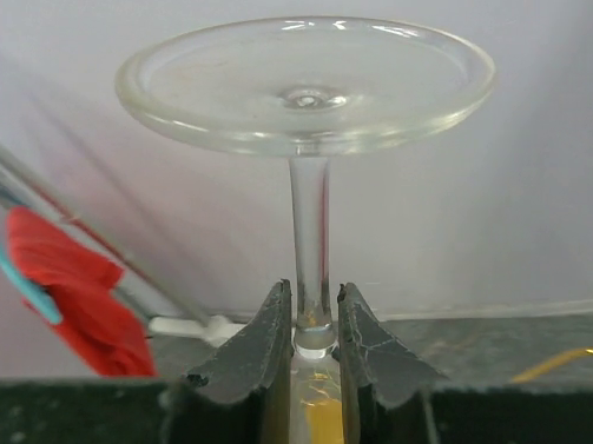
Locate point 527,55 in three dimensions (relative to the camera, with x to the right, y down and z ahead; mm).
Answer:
(204, -147, 400)

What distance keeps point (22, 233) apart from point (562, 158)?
25.56 inches

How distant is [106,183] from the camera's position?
0.726 meters

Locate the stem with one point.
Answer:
[309,232]

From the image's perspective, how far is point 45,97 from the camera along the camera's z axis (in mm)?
636

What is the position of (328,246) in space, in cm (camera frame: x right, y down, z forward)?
(4.6, 3.6, 65.8)

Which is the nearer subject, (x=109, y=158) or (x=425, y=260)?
(x=425, y=260)

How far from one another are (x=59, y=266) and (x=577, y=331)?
2.187 ft

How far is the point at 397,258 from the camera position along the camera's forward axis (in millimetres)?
633

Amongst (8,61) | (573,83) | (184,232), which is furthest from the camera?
(184,232)

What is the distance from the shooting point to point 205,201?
2.230 feet

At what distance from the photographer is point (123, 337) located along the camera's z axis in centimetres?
60.3

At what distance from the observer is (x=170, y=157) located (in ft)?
2.090

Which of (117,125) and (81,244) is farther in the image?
(81,244)

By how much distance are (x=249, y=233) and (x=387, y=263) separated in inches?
8.28

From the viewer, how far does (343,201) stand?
0.591 metres

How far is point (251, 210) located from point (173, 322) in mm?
418

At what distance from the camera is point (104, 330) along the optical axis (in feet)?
1.891
